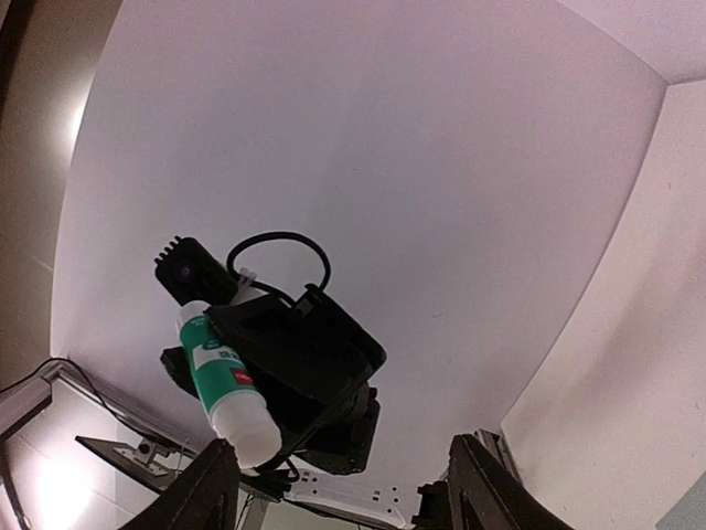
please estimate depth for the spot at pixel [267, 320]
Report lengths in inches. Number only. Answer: 7.2
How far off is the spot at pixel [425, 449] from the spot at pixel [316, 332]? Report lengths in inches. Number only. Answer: 24.2
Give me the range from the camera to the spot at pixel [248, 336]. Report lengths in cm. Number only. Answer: 14.1
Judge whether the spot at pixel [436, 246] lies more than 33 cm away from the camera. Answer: Yes.
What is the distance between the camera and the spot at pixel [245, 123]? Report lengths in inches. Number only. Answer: 21.4
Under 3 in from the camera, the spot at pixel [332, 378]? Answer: No.
